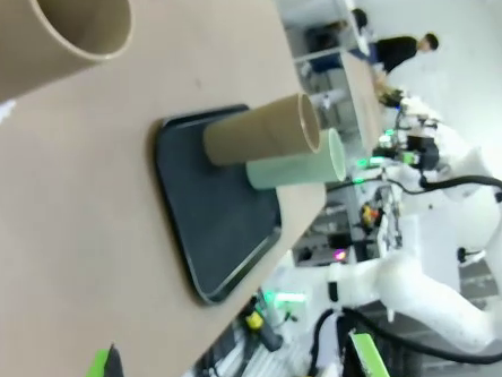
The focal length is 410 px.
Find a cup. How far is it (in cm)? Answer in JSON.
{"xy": [277, 129], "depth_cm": 53.4}
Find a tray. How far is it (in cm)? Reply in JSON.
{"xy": [224, 221], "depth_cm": 62.6}
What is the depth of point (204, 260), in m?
0.565
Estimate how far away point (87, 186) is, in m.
0.407
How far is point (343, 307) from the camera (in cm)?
104.0
